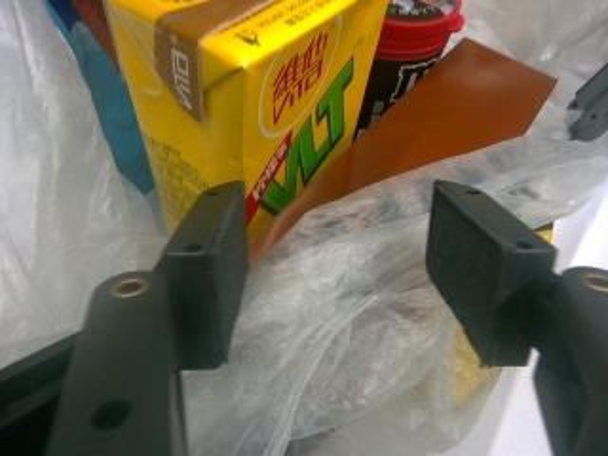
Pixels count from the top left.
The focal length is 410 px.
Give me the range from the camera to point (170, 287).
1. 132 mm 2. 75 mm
2. 75 mm
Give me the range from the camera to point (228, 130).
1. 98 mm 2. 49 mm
1. 98 mm
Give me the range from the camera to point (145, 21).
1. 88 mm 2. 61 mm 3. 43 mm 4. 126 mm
1. 88 mm
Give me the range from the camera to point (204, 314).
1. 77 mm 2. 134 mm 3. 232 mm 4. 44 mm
1. 77 mm
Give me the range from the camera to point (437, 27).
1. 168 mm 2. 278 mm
1. 168 mm
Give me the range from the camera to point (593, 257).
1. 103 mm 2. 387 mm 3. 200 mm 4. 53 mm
3. 200 mm
